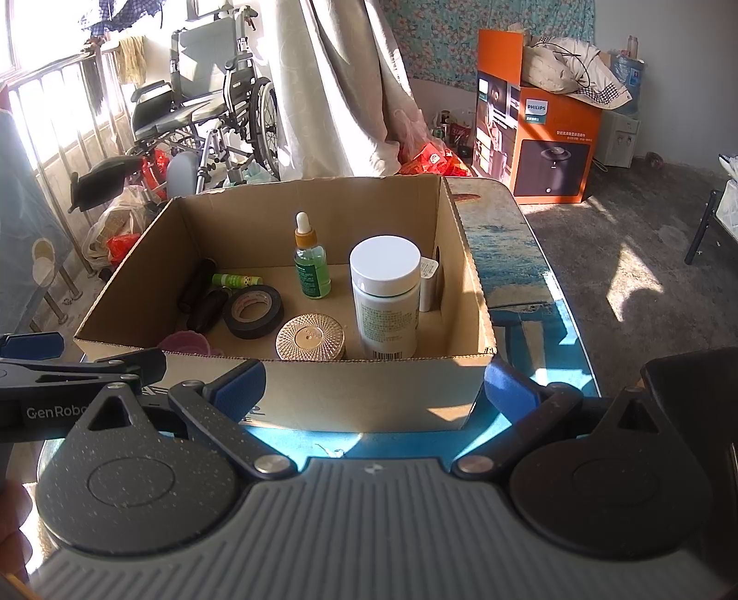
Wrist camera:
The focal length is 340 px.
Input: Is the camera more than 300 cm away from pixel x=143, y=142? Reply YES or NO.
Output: NO.
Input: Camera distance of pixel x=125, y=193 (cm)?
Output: 122.4 cm.
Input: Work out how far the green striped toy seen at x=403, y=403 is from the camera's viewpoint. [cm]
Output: Not visible.
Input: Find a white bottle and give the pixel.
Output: x=386, y=296
